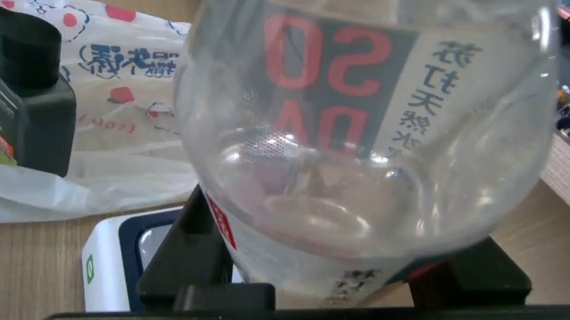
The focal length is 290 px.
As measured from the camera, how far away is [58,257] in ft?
0.72

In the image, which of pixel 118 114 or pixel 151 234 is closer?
pixel 151 234

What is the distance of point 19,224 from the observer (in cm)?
21.8

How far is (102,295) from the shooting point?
0.18 m

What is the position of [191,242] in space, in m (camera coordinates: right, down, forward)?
(-0.025, 0.022, 0.078)

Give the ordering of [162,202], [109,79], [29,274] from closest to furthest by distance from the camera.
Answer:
[29,274], [162,202], [109,79]

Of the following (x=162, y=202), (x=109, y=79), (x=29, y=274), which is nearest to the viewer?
(x=29, y=274)

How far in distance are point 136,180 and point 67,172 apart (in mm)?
58

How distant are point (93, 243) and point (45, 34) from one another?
0.462ft

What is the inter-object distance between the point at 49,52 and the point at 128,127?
163 millimetres

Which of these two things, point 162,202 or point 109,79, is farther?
point 109,79

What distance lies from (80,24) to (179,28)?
9.5 centimetres

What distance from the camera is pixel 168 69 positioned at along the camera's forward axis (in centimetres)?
36.1

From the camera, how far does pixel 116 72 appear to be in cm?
32.9

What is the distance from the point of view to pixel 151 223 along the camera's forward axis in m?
0.22

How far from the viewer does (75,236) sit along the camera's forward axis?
234mm

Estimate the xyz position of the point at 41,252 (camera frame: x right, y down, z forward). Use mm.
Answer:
(-182, 70, 215)

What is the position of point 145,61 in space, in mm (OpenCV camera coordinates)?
(-160, -113, 334)

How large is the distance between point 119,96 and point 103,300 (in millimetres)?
255

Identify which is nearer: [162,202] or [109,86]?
[162,202]

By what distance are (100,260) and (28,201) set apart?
77 millimetres

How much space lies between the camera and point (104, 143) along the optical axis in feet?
1.02

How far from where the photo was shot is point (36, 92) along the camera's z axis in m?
0.19
